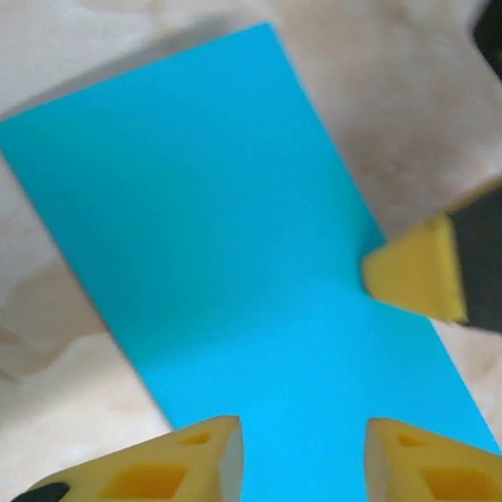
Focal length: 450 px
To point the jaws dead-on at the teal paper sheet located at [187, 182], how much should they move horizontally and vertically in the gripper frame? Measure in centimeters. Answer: 3.9cm left, 3.4cm up
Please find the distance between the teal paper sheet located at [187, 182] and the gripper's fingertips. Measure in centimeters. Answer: approximately 9.5cm
